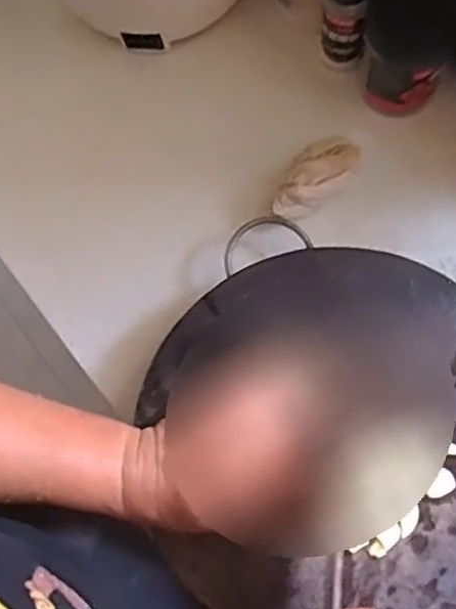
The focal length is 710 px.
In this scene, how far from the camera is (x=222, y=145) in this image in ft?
1.850

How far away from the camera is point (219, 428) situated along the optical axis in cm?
40.3

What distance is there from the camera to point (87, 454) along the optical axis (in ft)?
1.325

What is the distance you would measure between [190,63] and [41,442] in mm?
338

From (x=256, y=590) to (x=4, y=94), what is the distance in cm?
44.6

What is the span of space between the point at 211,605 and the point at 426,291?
0.248 m

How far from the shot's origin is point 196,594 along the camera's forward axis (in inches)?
17.20

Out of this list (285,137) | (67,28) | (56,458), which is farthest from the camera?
(67,28)

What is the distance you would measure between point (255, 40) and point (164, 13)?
0.247 feet

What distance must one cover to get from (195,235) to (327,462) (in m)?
0.221

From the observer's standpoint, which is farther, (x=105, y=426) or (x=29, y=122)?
(x=29, y=122)

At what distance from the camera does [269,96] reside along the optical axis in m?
0.570

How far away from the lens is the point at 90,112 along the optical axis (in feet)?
1.960

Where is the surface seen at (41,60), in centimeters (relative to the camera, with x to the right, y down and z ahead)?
(-15.5, -20.4, 61.5)

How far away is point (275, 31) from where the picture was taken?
579 mm

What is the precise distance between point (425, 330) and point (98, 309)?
24.1 cm

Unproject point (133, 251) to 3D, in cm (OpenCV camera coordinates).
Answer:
(-7.1, -4.1, 55.1)

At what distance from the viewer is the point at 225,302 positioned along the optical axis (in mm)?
488

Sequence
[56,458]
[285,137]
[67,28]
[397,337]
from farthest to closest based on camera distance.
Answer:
[67,28] > [285,137] > [397,337] > [56,458]

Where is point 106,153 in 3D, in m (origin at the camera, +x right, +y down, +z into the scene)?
(-0.096, -0.122, 0.584)

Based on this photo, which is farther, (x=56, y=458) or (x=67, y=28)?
(x=67, y=28)

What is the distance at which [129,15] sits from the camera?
23.15 inches

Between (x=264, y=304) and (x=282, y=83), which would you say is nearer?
(x=264, y=304)
